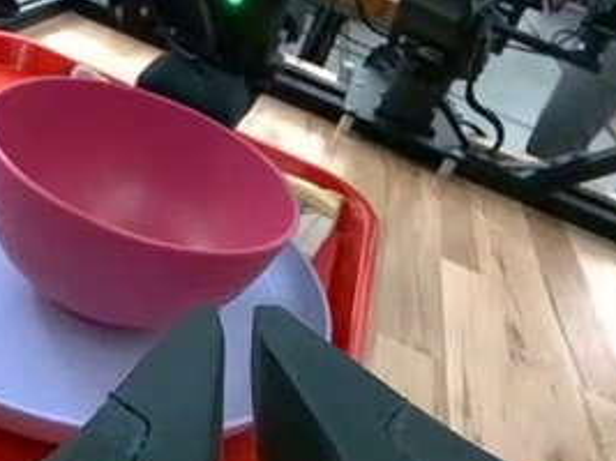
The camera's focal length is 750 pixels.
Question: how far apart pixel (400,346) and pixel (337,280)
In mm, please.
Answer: 54 millimeters

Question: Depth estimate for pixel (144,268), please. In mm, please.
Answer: 286 millimeters

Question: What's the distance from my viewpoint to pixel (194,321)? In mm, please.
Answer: 99 millimeters

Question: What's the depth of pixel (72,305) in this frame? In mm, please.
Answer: 310 millimeters

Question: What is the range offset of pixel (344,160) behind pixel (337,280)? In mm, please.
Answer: 219 millimeters

